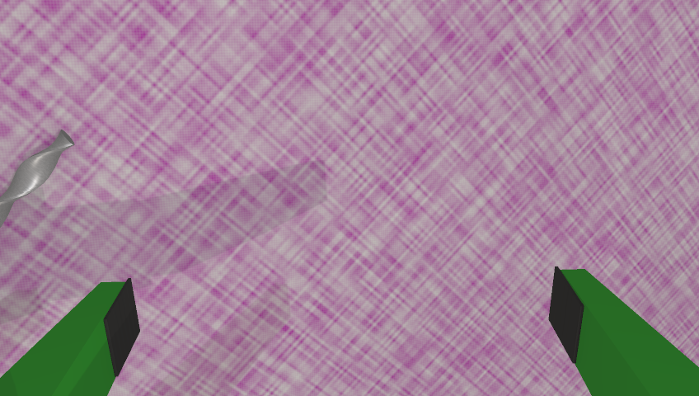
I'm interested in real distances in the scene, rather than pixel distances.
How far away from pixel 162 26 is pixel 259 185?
2.24 inches

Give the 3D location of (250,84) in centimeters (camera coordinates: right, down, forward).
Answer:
(-3.1, -3.5, 19.7)

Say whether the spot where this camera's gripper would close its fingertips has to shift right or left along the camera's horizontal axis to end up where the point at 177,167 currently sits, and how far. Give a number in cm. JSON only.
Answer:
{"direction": "left", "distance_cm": 5.3}

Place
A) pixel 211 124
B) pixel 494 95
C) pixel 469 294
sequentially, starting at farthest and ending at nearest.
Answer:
1. pixel 469 294
2. pixel 494 95
3. pixel 211 124

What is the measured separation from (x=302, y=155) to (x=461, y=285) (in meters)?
0.084

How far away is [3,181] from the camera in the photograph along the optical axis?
183mm

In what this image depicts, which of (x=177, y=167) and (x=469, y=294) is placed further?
(x=469, y=294)

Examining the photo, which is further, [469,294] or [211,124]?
[469,294]

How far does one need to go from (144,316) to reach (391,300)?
88 millimetres

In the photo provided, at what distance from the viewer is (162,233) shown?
0.664 feet

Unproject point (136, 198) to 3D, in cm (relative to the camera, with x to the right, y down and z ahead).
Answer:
(-6.6, 0.0, 19.7)

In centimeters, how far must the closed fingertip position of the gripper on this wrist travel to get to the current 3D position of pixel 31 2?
12.2

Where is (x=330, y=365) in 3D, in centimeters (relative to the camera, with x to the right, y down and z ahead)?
(-0.7, 6.3, 23.7)

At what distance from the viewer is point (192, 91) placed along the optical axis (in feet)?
0.631

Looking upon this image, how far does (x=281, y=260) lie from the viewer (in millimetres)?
218

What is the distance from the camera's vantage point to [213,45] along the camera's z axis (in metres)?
0.191

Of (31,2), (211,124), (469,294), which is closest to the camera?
(31,2)

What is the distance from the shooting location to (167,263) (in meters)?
0.206

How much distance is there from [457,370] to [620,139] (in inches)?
4.44

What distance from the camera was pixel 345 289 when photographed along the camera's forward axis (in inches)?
9.04

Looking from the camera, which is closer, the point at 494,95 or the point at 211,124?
the point at 211,124

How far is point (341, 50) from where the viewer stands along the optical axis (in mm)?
203

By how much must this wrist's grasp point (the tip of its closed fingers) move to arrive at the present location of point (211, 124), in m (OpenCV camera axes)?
(-0.042, -0.043, 0.070)

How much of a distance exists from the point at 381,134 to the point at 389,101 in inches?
0.46

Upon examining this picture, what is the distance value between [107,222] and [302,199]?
0.062 meters

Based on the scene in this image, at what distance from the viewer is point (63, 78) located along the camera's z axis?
18.0 centimetres
